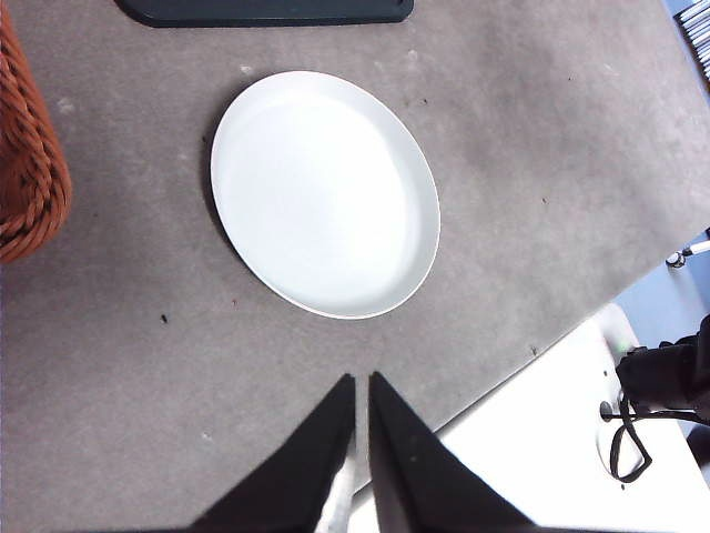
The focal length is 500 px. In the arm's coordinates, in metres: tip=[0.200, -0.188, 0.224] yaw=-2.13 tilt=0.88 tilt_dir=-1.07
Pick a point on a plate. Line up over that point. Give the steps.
Plate: at (324, 188)
Where the gripper would land: (183, 437)
Error right in the image ≈ 0.077 m
Error up in the image ≈ 0.175 m
Image right, in the arm's axes = (cos(yaw), sin(yaw)) = (cos(-2.13), sin(-2.13)) = (-0.531, -0.848)
Image up, in the arm's axes = (-sin(yaw), cos(yaw)) = (0.848, -0.531)
Move = error right * image right + error up * image up = 0.077 * (-0.531, -0.848) + 0.175 * (0.848, -0.531) = (0.108, -0.158) m
Target = tip + move = (0.200, -0.188) + (0.108, -0.158) = (0.308, -0.346) m
Distance to move = sqrt(0.108^2 + (-0.158)^2) = 0.191 m
Lined up already (within 0.02 m)? 0.191 >= 0.02, so no
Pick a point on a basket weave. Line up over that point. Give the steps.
Basket weave: at (36, 183)
Where the gripper would land: (183, 437)
Error right in the image ≈ -0.090 m
Error up in the image ≈ 0.098 m
Image right, in the arm's axes = (cos(yaw), sin(yaw)) = (cos(-2.13), sin(-2.13)) = (-0.531, -0.848)
Image up, in the arm's axes = (-sin(yaw), cos(yaw)) = (0.848, -0.531)
Move = error right * image right + error up * image up = -0.090 * (-0.531, -0.848) + 0.098 * (0.848, -0.531) = (0.131, 0.024) m
Target = tip + move = (0.200, -0.188) + (0.131, 0.024) = (0.331, -0.164) m
Distance to move = sqrt(0.131^2 + 0.024^2) = 0.133 m
Lined up already (within 0.02 m)? 0.133 >= 0.02, so no
